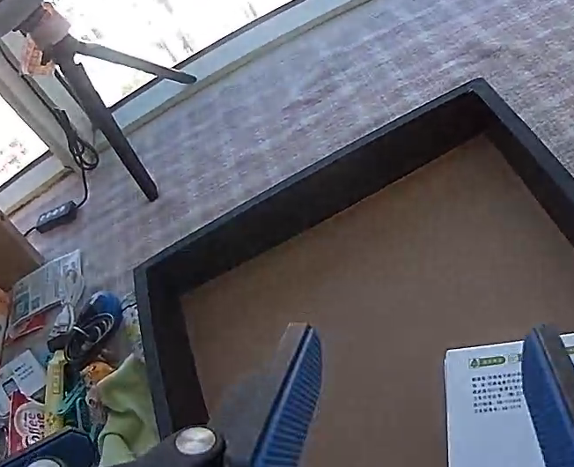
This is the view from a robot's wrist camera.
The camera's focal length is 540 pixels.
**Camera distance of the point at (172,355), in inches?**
approx. 15.8 in

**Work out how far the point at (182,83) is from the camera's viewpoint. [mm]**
approx. 644 mm

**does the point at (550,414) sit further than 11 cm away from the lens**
no

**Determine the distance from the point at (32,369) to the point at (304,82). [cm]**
approx. 40.9 cm

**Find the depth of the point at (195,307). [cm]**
approx. 45.1 cm

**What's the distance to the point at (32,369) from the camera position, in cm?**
approx. 48.1 cm

